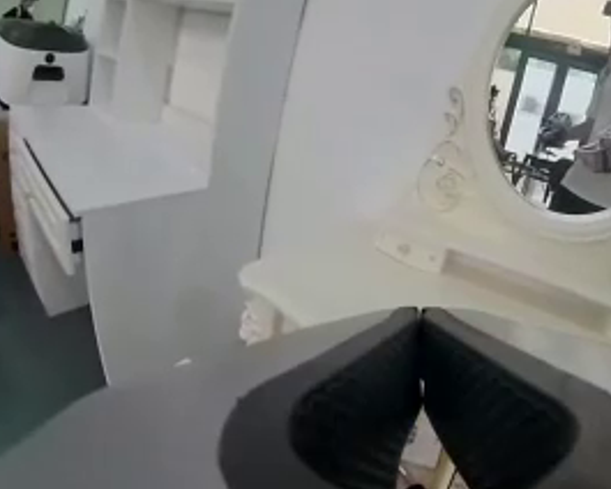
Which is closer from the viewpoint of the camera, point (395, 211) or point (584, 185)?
point (584, 185)

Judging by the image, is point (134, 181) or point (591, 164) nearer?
point (591, 164)

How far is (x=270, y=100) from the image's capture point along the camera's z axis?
103.2 centimetres

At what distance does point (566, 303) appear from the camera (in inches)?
24.42

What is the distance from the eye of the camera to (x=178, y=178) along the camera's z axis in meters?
1.04

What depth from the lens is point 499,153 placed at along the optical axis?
2.310 ft

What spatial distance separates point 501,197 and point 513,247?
0.404 feet

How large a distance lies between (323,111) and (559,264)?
762 mm

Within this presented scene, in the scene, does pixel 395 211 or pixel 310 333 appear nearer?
pixel 310 333

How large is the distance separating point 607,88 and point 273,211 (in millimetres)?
1071

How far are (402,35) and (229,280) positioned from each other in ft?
3.16

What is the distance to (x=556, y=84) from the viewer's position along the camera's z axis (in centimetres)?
56.8

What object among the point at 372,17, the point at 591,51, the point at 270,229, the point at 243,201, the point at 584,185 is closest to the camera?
the point at 591,51

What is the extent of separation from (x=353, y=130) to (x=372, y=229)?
0.28 metres

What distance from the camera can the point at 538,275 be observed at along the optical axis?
2.023ft

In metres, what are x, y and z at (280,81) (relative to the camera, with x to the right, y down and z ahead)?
(-0.098, -0.489, 1.021)

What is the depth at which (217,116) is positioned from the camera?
930 millimetres

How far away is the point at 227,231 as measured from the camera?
116.7 centimetres

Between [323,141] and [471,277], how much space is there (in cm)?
57.3

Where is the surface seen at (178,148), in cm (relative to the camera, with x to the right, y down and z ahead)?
(-45.8, -31.5, 124.0)

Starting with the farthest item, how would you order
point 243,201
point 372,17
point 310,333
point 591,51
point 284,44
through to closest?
point 243,201 > point 284,44 > point 372,17 > point 591,51 > point 310,333

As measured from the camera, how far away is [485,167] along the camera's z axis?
2.339 feet

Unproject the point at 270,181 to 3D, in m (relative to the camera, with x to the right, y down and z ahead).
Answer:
(-0.121, -0.210, 1.212)
